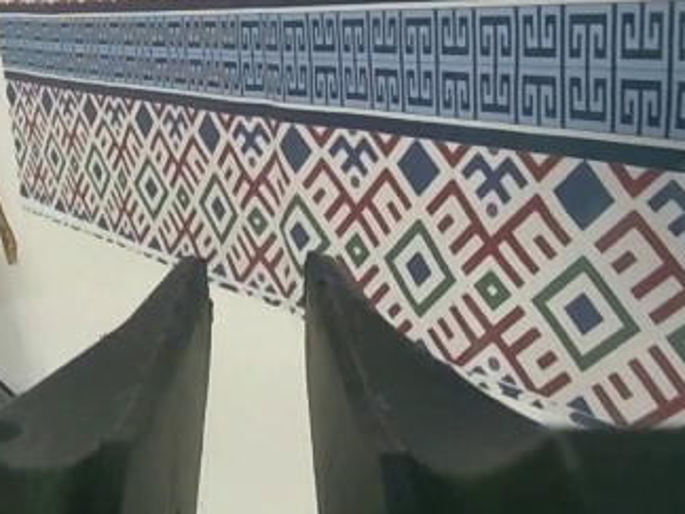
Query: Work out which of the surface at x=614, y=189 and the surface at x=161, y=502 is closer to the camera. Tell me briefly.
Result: Going with the surface at x=161, y=502.
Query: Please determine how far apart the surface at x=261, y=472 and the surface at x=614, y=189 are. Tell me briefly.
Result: It comes to 243 mm.
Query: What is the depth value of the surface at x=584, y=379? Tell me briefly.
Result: I'd say 252 mm.
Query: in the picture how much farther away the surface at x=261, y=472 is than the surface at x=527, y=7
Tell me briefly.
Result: 175 mm behind.
